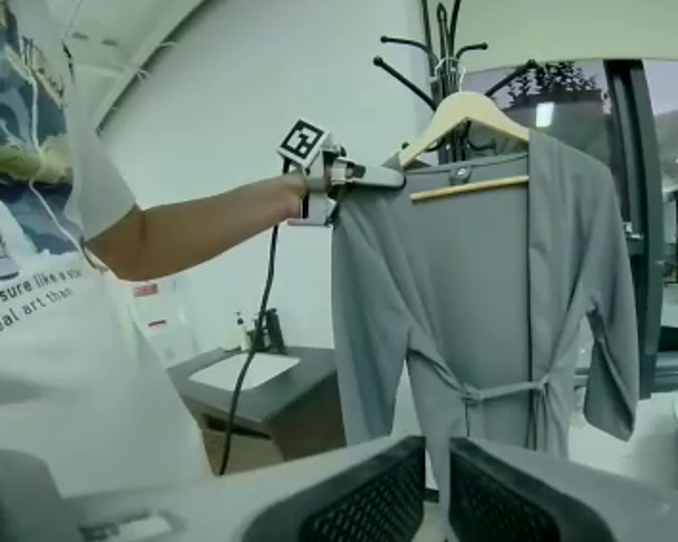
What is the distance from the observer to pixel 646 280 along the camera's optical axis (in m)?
0.616

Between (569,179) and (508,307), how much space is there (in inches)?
8.61

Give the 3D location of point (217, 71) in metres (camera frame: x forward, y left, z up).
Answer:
(1.405, 0.691, 1.014)

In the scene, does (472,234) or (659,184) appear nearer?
(472,234)

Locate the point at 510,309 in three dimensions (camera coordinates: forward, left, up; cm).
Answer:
(35.9, -24.1, -5.5)

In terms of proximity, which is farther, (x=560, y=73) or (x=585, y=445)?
(x=560, y=73)

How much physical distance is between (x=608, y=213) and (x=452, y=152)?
0.354 meters

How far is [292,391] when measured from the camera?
32.02 inches

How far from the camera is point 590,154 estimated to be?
2.422ft

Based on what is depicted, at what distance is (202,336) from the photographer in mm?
1598

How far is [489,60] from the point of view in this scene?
831mm

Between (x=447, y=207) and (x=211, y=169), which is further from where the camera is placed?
(x=211, y=169)

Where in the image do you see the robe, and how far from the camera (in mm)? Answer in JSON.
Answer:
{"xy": [485, 282], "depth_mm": 376}

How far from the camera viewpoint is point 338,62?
979 mm

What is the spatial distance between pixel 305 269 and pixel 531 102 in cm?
106.5

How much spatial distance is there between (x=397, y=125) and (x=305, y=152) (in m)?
0.576

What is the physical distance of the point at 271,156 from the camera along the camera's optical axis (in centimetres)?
117.8

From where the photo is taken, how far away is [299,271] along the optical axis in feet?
3.730
